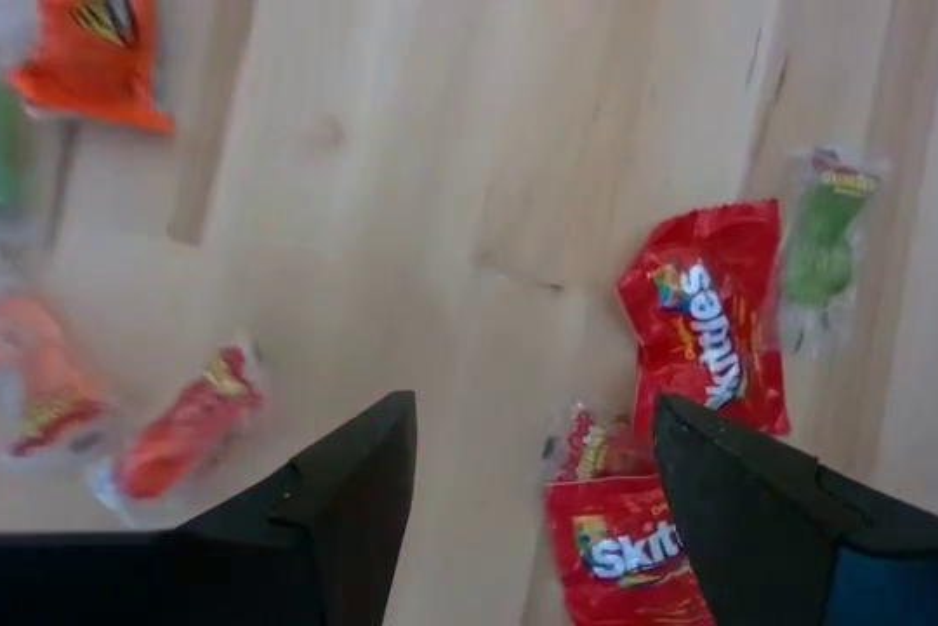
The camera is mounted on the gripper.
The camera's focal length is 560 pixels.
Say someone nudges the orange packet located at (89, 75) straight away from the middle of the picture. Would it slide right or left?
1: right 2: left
2
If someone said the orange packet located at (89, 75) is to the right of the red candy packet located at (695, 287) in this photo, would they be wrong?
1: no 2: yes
2
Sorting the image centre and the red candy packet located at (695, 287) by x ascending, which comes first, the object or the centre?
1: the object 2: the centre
2
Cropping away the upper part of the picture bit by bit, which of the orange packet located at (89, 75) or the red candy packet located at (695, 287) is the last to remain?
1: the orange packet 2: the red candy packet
2
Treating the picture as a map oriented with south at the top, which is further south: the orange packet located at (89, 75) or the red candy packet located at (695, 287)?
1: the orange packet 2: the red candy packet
1
